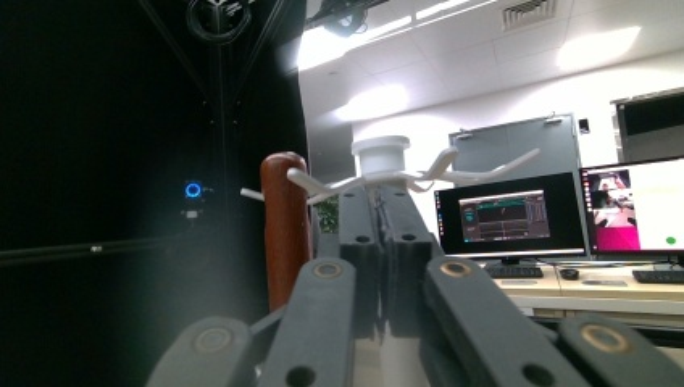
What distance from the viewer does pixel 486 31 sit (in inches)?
125.95

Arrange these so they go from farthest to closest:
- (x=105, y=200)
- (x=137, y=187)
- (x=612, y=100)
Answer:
1. (x=612, y=100)
2. (x=137, y=187)
3. (x=105, y=200)

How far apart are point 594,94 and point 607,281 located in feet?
10.704

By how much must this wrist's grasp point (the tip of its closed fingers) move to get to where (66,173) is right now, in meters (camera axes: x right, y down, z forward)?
(-0.840, -0.070, 0.943)

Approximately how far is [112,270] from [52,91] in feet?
1.890

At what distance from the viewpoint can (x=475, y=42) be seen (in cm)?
333.1

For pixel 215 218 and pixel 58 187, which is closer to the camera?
pixel 58 187

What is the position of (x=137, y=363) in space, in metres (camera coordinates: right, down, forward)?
(-0.692, 0.582, 1.187)

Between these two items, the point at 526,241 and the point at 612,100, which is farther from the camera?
the point at 612,100

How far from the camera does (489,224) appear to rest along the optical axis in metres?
1.588

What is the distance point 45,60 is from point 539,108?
163.52 inches

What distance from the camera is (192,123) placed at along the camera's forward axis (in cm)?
143.3

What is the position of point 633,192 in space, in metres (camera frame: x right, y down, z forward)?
(1.096, -0.003, 1.299)

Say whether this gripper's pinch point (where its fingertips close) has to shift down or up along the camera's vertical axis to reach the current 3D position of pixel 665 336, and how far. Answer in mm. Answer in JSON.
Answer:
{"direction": "down", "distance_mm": 297}

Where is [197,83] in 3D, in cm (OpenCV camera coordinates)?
(-58.4, -45.3, 142.8)

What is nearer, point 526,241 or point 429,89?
point 526,241

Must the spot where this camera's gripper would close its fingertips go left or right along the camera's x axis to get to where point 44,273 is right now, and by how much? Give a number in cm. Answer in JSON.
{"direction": "left", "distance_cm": 84.4}

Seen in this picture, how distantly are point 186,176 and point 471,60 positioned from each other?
320.5 cm

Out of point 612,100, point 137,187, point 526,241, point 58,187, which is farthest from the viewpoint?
point 612,100

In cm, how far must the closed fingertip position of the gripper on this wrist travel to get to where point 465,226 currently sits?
164.0

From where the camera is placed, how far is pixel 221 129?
56.28 inches

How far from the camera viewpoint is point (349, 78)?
12.693 feet

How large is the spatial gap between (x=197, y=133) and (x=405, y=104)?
334.2 cm

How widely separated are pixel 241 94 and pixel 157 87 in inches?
12.46

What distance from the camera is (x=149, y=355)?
1.220 meters

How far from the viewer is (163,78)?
134.1 centimetres

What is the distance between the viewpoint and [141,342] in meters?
1.200
